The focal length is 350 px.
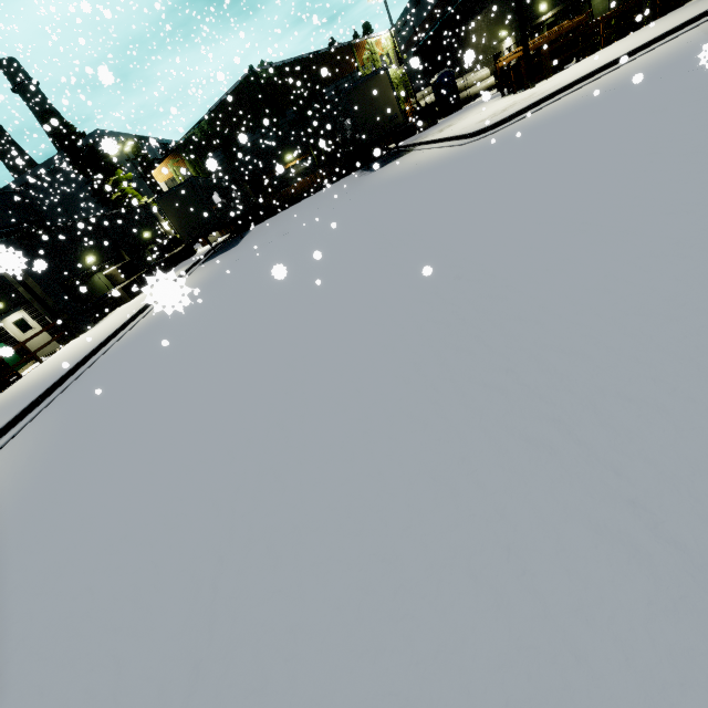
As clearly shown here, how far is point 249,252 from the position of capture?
16.3m

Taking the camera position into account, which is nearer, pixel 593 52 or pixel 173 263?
pixel 593 52

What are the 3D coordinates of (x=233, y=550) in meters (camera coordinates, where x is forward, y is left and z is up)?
(2.63, 0.89, -1.46)

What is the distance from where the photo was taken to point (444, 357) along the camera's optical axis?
338 cm

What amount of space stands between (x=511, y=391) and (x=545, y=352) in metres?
0.48

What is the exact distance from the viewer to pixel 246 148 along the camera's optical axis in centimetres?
3253

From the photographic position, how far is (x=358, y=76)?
1216 inches

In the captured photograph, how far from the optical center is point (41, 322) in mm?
17500

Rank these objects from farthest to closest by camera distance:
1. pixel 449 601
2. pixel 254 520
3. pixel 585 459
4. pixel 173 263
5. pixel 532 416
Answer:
pixel 173 263, pixel 254 520, pixel 532 416, pixel 585 459, pixel 449 601

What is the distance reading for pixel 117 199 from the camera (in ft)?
103

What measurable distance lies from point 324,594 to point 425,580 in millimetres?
613

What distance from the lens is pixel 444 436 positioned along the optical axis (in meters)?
2.62

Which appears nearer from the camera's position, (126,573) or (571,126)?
(126,573)

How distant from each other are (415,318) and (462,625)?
3115 mm

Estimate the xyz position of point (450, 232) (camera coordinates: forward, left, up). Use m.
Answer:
(6.17, -1.69, 2.11)

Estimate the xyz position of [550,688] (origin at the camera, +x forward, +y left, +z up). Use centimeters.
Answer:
(138, -76, -130)

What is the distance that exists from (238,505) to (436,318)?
9.05 ft

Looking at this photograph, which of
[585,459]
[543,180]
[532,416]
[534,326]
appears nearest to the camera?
[585,459]

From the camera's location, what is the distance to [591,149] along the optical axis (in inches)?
251

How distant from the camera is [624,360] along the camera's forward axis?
2.44 meters

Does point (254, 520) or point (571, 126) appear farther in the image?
point (571, 126)

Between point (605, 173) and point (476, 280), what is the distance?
2958 millimetres

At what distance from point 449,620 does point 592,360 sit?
6.46ft
